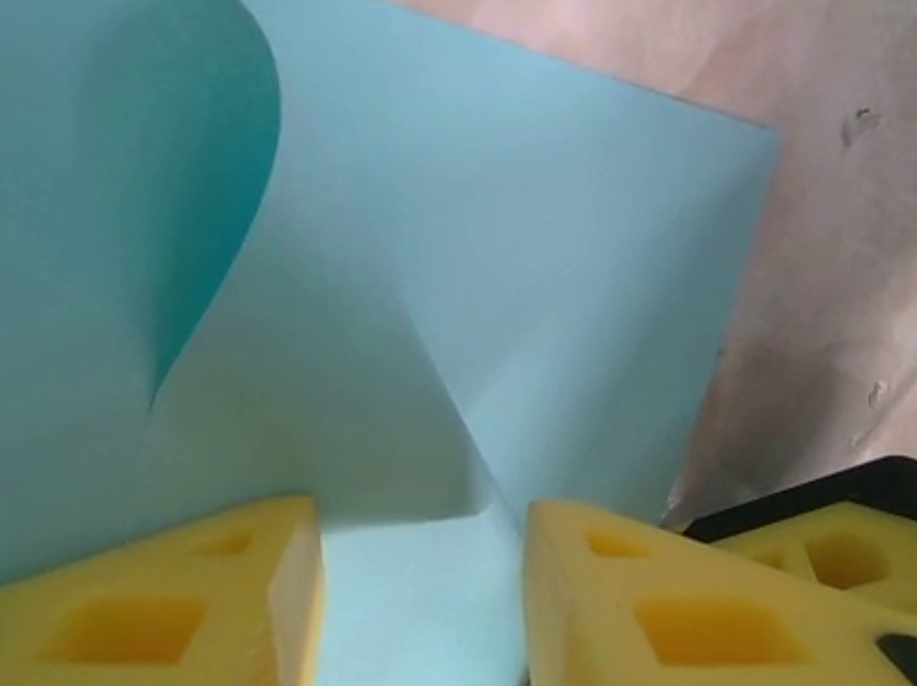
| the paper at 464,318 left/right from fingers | 0.2 inches to the right |
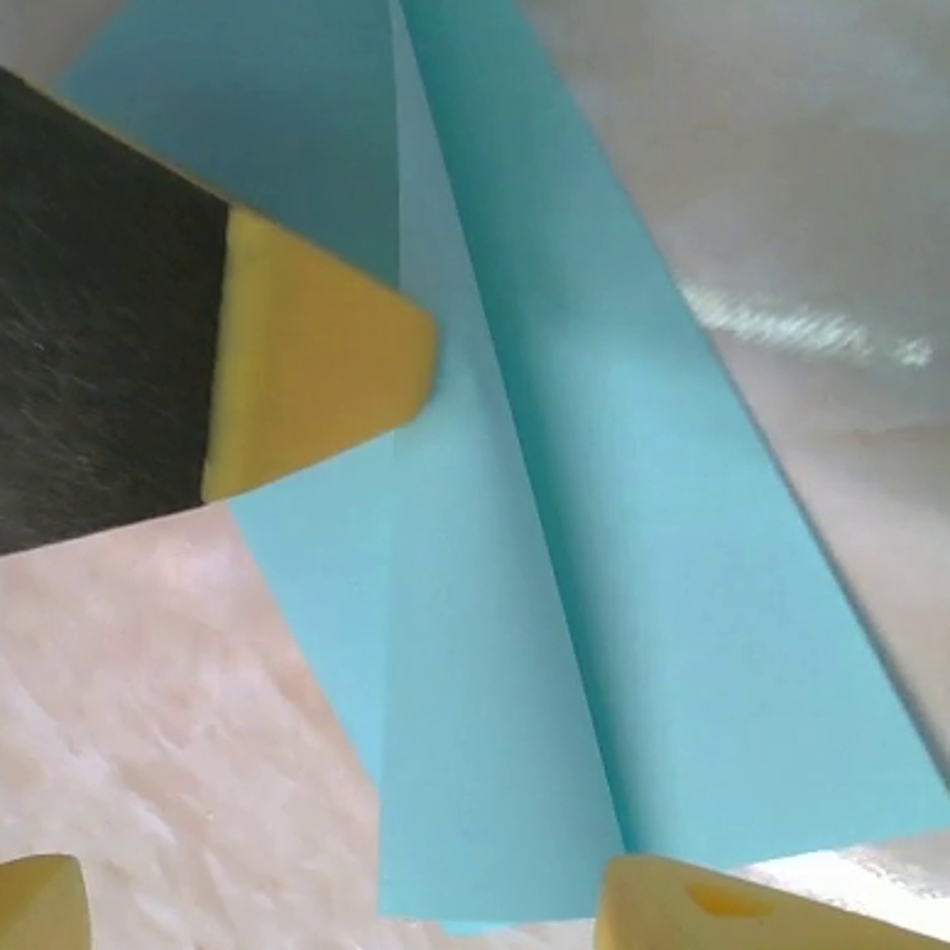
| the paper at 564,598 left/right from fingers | 1.5 inches to the right |
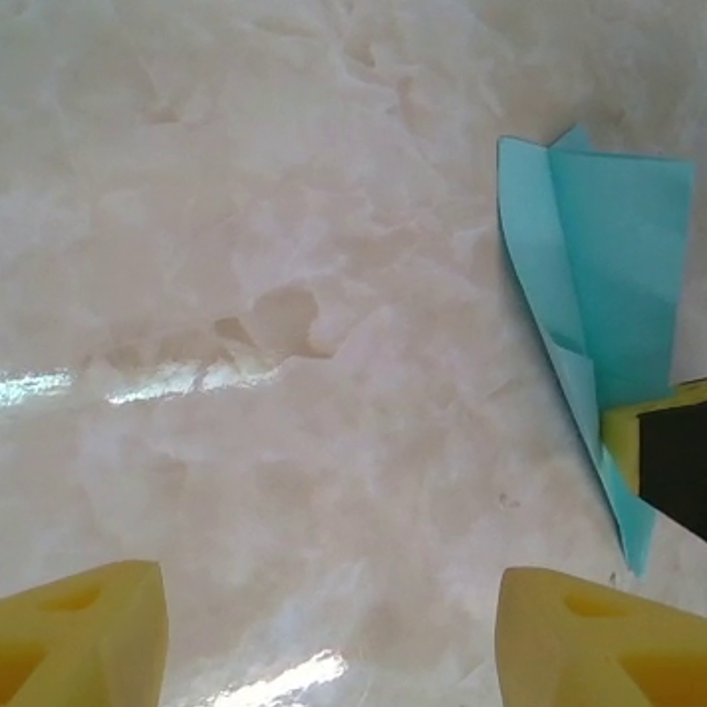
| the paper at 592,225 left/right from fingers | 4.5 inches to the right |
